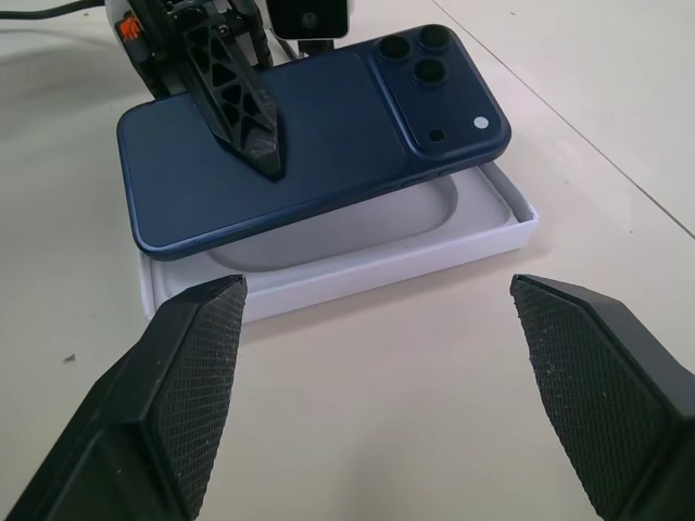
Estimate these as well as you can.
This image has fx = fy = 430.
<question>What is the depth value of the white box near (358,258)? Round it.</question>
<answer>20 centimeters</answer>
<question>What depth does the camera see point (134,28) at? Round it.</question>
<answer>18 centimeters</answer>
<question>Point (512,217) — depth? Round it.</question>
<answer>22 centimeters</answer>
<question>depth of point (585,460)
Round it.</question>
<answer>7 centimeters</answer>
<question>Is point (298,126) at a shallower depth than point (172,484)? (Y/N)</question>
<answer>N</answer>
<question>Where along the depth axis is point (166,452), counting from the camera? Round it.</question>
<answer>6 centimeters</answer>
